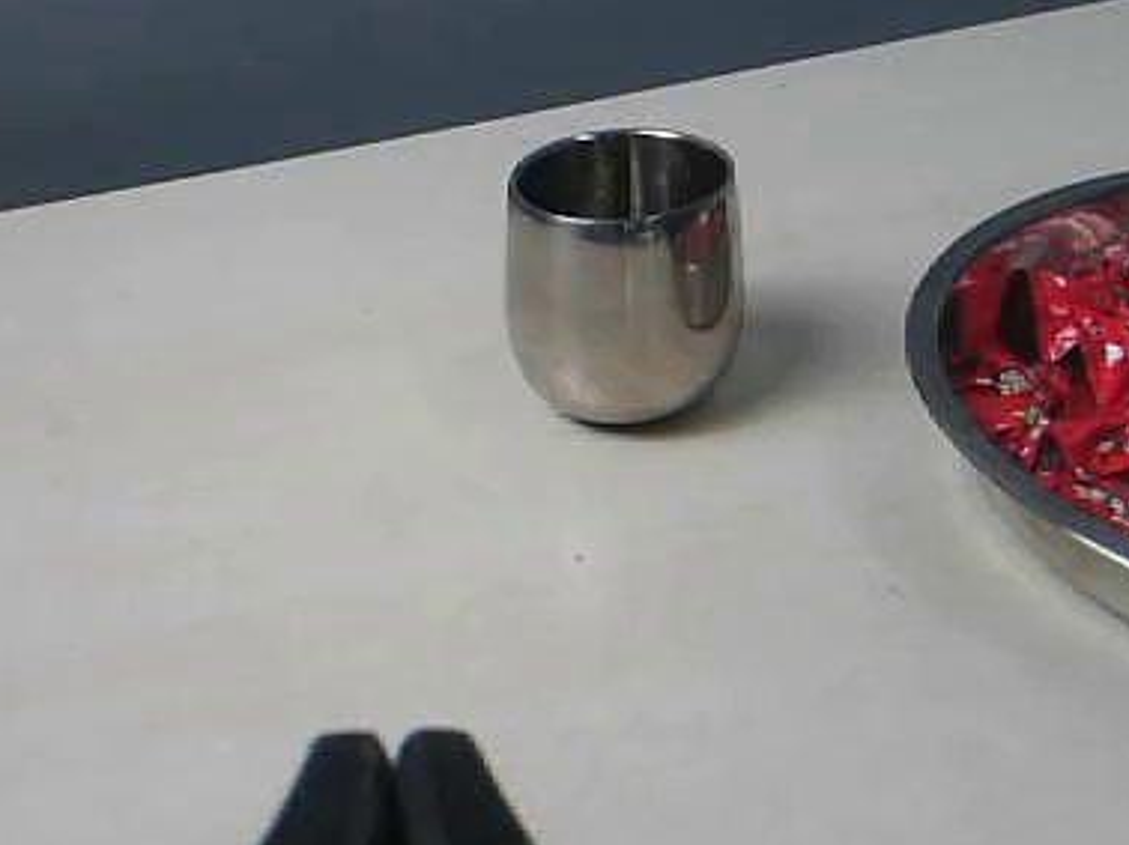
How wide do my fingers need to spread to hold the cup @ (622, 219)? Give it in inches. 2.9 in.
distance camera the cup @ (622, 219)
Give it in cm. 48.5 cm.
